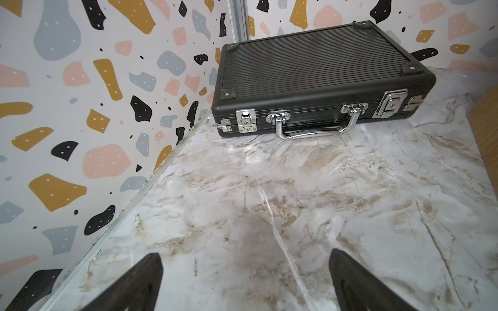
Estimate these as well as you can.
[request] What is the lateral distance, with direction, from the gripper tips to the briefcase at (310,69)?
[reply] 98 mm to the right
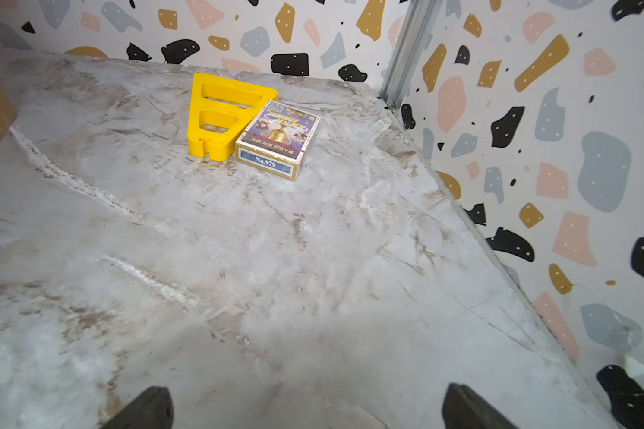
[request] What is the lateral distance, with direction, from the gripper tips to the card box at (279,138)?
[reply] 30 mm to the left
